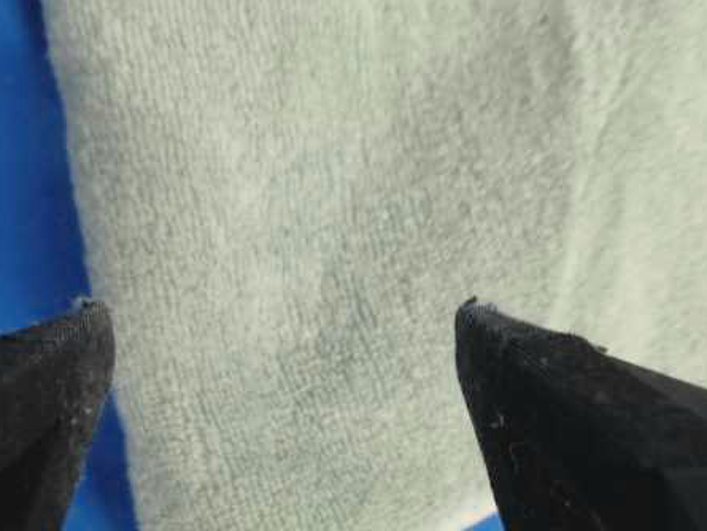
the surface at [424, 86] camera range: 25.0 cm
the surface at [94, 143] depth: 21.5 cm
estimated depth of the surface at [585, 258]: 26.0 cm
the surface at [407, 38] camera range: 24.8 cm
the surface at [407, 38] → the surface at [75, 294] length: 10.1 cm
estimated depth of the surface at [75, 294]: 23.3 cm
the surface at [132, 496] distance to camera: 22.5 cm
